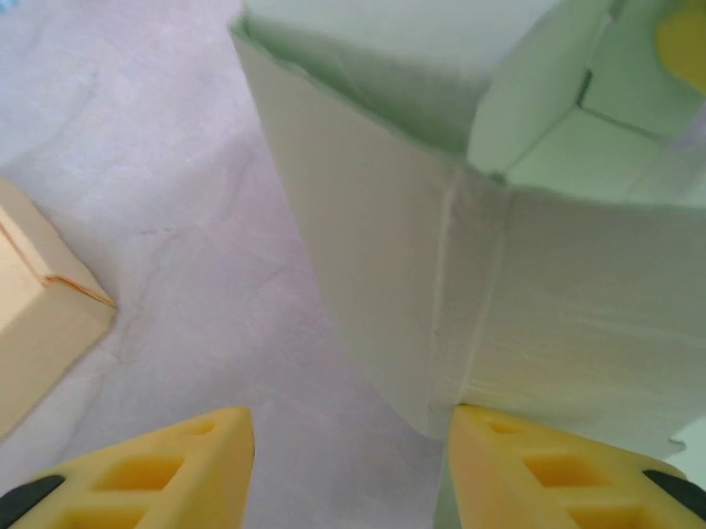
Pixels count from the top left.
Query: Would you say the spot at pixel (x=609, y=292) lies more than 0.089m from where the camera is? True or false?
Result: False
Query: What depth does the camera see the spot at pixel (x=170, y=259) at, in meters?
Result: The z-distance from the camera to the spot at pixel (x=170, y=259) is 0.221m.
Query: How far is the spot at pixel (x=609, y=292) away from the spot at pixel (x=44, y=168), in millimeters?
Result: The vector from the spot at pixel (x=609, y=292) to the spot at pixel (x=44, y=168) has a length of 306mm.
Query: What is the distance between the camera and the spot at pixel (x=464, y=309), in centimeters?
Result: From the lens, the spot at pixel (x=464, y=309) is about 7.0cm away.
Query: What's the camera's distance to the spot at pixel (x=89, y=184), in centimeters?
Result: The spot at pixel (x=89, y=184) has a depth from the camera of 25.0cm.
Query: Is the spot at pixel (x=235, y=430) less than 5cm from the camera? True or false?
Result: False
